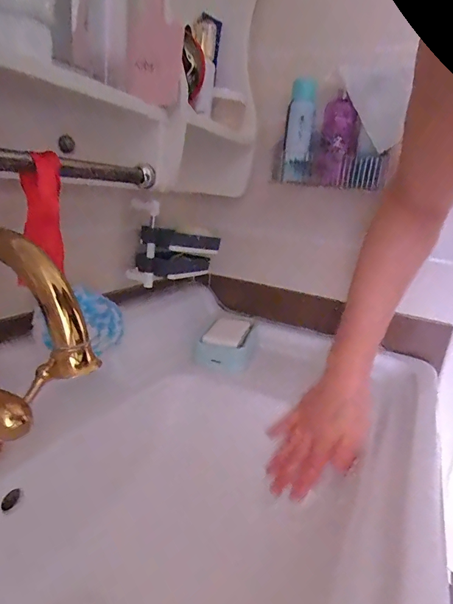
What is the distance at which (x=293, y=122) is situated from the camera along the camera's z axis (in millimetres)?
602

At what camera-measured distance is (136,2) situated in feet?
1.388

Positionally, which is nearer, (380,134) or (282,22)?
(380,134)

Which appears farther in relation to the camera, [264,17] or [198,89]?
[264,17]

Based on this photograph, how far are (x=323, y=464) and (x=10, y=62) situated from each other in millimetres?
507

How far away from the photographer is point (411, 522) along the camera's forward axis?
30.8cm

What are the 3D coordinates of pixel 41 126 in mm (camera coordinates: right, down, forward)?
(-187, -177, 387)

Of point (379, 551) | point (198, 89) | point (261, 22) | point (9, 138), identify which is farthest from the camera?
point (261, 22)

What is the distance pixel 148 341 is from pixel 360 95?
18.99 inches

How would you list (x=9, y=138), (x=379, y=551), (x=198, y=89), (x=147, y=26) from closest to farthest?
(x=379, y=551) < (x=9, y=138) < (x=147, y=26) < (x=198, y=89)

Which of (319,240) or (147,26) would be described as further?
(319,240)

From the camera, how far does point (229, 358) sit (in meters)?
0.616

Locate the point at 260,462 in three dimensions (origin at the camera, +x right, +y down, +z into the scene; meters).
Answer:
(0.044, 0.204, 0.485)

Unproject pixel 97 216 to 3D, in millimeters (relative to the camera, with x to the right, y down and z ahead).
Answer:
(-181, -119, 534)

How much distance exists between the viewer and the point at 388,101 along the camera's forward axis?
55.3 centimetres

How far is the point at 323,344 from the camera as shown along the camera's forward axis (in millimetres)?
641

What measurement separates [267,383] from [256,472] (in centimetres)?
13.6

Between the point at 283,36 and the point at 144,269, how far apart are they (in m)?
0.465

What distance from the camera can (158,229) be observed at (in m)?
0.610

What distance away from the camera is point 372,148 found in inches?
22.32

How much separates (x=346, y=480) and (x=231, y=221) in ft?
1.561

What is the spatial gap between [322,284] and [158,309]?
29.3 centimetres

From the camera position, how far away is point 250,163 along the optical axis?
67.7 centimetres
